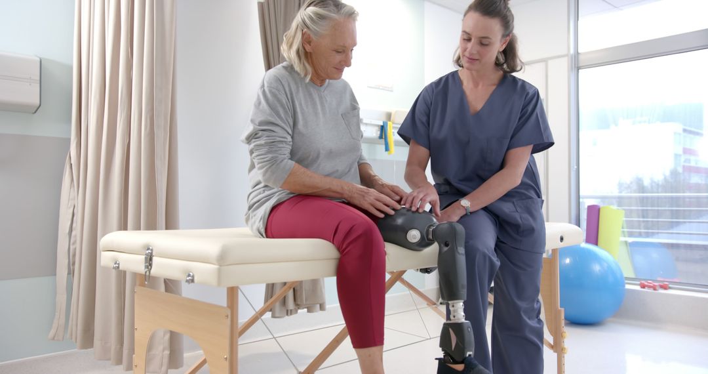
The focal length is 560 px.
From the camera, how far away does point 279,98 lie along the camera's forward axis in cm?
155

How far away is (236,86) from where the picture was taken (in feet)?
9.91

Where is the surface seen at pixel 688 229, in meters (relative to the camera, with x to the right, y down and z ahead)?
(2.24, 0.29, 3.78)

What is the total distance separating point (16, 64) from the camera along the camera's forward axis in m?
2.20

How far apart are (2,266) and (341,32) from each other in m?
1.71

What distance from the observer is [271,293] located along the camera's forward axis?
280 centimetres

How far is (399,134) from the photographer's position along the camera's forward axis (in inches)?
77.8

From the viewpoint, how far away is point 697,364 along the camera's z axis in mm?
2684

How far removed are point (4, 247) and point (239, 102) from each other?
1.30 m

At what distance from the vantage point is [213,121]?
2.91 metres

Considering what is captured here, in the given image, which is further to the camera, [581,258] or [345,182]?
[581,258]

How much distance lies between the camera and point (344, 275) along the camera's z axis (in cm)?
135

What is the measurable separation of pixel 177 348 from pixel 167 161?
29.8 inches

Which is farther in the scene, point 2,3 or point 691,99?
point 691,99

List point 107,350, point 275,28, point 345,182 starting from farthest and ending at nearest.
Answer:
point 275,28 > point 107,350 > point 345,182

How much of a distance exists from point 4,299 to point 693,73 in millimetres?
4155

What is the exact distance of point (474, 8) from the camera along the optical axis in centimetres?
177

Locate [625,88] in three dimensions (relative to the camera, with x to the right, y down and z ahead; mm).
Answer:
(1970, -712, 4102)

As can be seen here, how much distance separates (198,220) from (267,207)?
1.40 m

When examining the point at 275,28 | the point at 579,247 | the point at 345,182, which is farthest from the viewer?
the point at 579,247

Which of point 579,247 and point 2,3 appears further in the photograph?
point 579,247

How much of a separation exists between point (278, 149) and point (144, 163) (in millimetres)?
947

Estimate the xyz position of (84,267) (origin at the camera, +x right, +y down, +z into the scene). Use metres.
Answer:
(-1.08, 0.32, 2.26)
